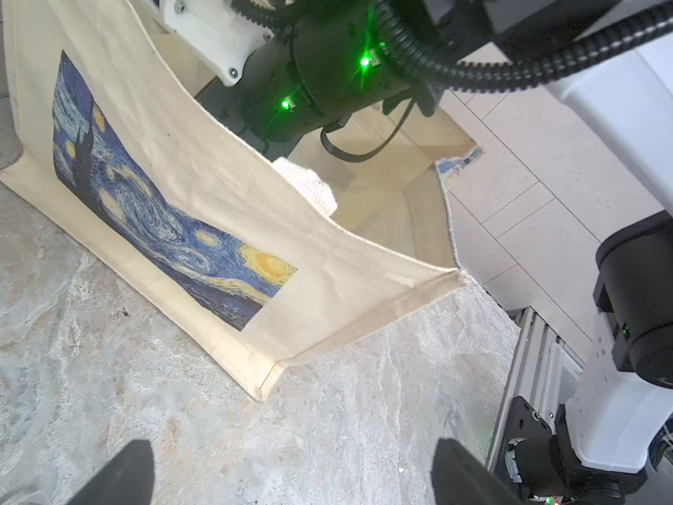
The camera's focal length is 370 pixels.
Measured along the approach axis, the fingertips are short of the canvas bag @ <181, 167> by 0.145 m.
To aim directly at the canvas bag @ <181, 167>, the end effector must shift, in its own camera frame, up.
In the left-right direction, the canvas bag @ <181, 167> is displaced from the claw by 0.066 m left.
